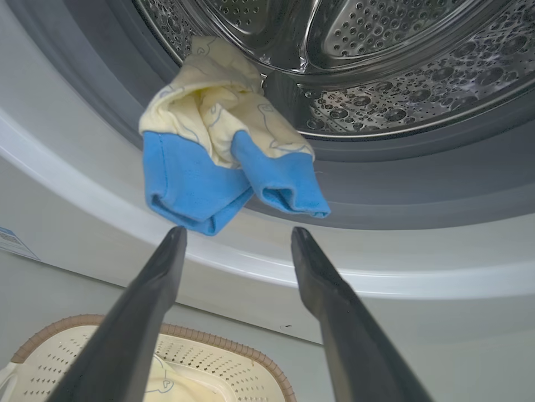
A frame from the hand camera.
Please, the length of the bright blue cuff at column 197, row 191 in centimeters? Format: JSON
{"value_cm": 6.0}
I'm curious how wide the bright blue cuff at column 197, row 191 is. Answer in centimeters. Format: JSON
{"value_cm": 4.2}
